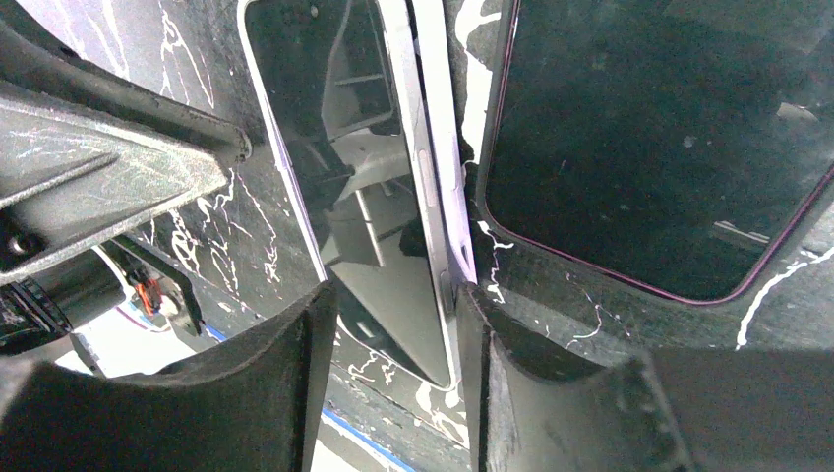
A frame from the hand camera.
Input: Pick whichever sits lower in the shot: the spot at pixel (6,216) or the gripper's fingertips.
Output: The gripper's fingertips.
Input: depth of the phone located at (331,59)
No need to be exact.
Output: Around 5 inches.
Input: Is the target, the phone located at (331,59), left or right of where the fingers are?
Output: Left.
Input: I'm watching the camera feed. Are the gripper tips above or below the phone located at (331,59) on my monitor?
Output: Below.
